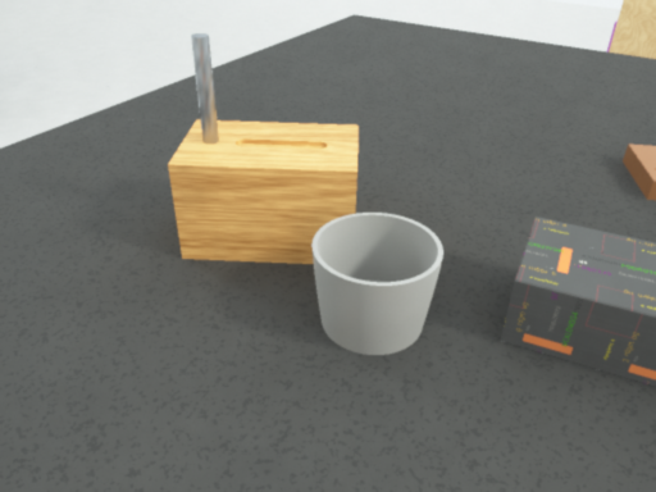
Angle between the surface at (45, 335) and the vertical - 90°
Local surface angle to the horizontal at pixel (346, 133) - 0°
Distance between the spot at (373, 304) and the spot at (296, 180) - 106 millimetres
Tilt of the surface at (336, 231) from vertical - 5°
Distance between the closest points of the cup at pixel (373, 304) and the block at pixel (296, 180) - 20 millimetres
